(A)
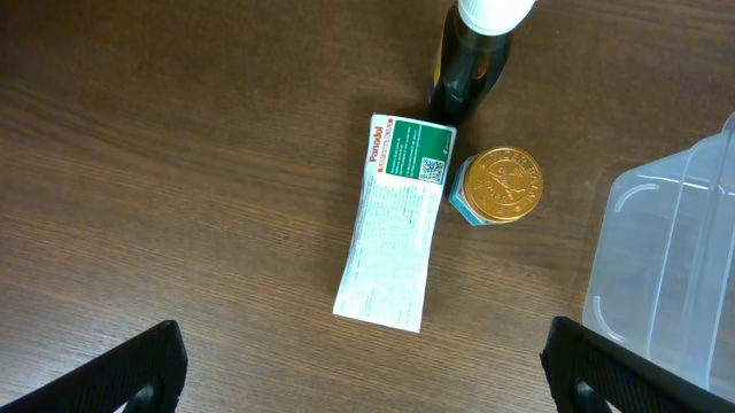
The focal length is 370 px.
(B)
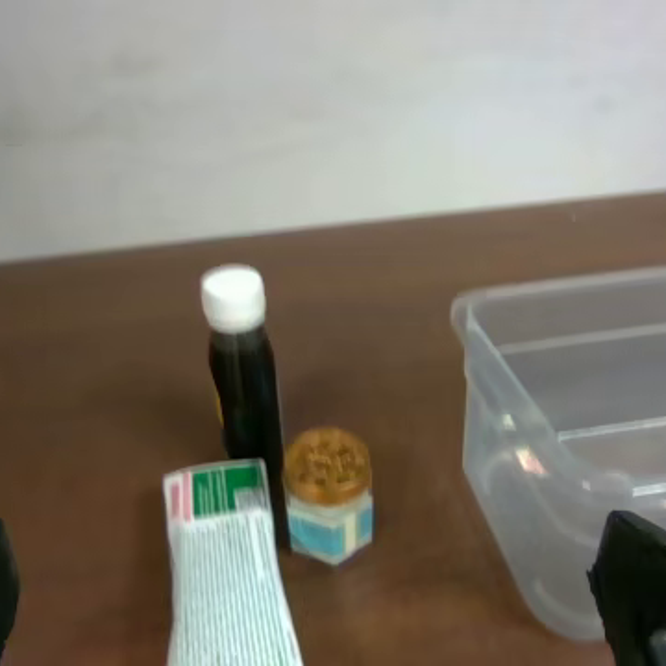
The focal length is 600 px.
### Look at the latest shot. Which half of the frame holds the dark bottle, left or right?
left

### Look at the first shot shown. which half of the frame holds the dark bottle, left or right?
right

